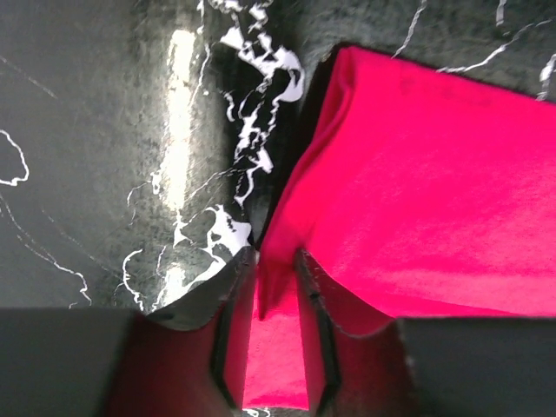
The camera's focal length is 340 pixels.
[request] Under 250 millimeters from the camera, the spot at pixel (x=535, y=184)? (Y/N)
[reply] Y
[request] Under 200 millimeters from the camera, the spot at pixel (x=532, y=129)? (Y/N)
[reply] Y
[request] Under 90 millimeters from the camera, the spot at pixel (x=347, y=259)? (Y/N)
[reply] N
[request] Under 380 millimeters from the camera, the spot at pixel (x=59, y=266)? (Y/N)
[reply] Y
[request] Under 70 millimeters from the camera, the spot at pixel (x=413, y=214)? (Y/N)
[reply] N
